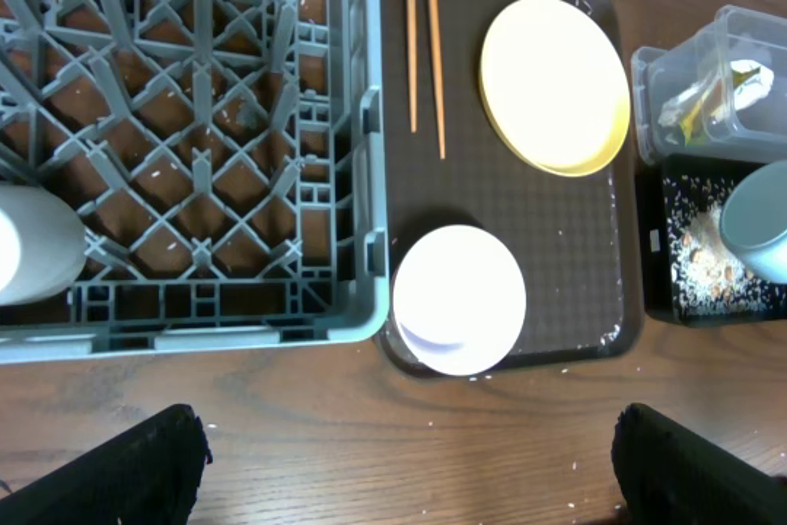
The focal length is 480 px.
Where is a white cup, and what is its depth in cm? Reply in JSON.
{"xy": [9, 232], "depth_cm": 22.7}
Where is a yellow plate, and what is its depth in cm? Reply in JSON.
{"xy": [553, 75], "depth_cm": 48.9}
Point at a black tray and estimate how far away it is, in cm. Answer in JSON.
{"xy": [550, 213], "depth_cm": 47.6}
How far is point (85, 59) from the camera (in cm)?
32.2
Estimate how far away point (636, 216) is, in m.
0.520
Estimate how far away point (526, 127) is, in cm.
47.1
